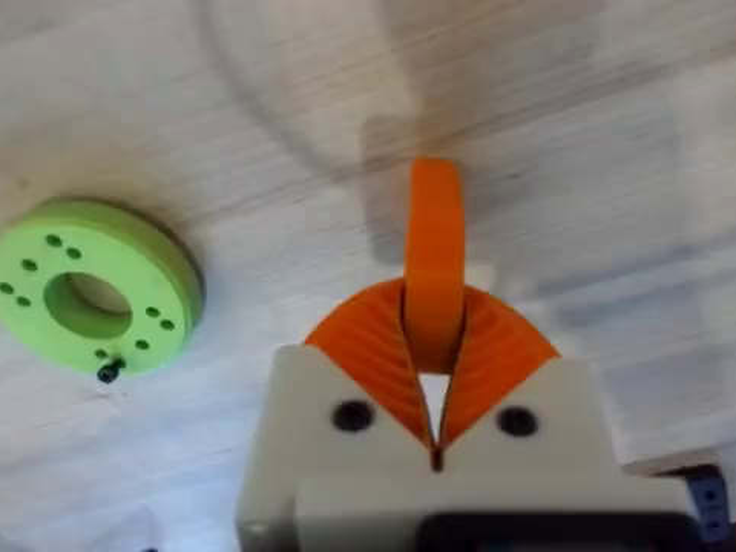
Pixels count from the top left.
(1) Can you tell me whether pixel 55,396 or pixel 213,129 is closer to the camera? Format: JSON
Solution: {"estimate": "pixel 213,129"}
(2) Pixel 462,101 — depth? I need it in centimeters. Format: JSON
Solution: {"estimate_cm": 21.7}
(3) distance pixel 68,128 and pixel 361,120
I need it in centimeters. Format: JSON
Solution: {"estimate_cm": 11.7}
